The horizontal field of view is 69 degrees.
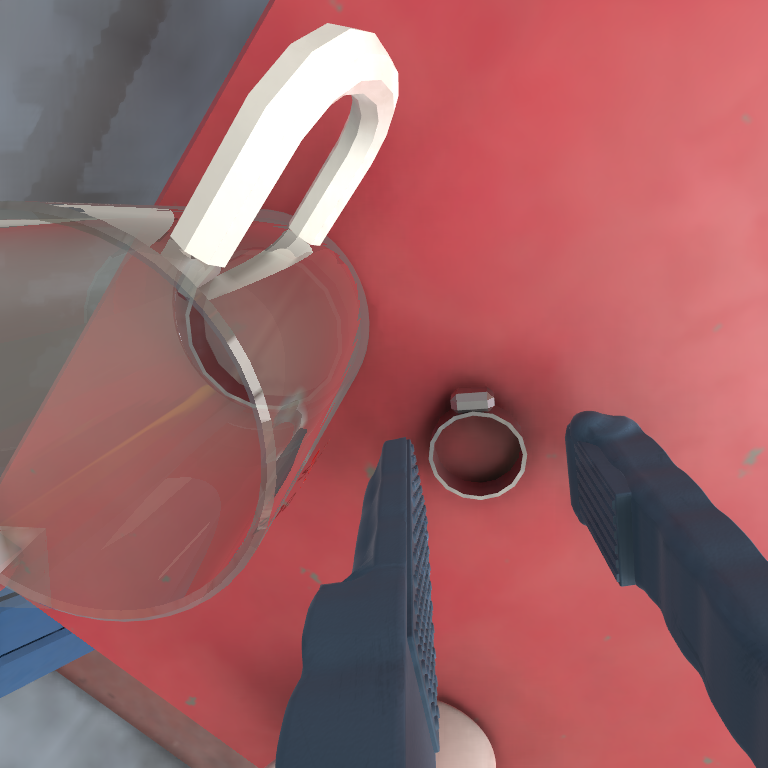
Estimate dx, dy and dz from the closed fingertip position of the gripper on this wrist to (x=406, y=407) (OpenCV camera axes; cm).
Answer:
(-0.4, -2.5, 2.0)

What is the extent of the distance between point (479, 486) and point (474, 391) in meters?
0.042

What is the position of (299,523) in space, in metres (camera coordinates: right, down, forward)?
(-0.038, 0.062, 0.246)

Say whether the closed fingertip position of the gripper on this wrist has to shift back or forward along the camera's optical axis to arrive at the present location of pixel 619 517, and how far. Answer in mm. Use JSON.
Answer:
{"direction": "back", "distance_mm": 54}

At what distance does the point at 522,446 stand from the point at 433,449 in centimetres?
3.3

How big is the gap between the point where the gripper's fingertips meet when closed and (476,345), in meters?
0.054

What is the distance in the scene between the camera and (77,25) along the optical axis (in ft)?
1.459

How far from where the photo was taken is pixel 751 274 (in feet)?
0.605

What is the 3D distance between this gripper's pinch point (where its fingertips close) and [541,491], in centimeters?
5.5

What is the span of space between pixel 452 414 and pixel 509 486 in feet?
0.116

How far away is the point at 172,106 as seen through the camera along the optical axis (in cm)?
63.2

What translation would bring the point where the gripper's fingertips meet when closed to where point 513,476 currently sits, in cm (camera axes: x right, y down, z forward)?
(3.7, 0.1, 1.3)

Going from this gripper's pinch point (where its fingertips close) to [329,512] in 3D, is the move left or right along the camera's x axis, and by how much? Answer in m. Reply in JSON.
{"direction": "left", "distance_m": 0.037}

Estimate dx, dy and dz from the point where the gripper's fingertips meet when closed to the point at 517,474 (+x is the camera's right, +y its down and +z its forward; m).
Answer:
(0.037, 0.000, 0.009)

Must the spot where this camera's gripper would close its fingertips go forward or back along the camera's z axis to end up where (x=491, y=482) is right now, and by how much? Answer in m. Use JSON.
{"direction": "forward", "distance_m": 0.022}

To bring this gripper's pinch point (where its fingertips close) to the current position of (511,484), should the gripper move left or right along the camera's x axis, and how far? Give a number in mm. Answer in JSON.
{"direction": "right", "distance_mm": 35}

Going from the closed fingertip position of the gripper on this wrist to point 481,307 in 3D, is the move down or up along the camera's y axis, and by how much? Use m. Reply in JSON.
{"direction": "up", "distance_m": 0.062}

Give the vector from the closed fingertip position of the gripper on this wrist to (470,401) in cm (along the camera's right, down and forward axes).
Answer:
(1.9, -2.8, 0.3)

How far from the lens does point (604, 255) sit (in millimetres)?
190

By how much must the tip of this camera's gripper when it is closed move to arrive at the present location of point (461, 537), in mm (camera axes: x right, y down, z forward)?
(20, 31, 35)
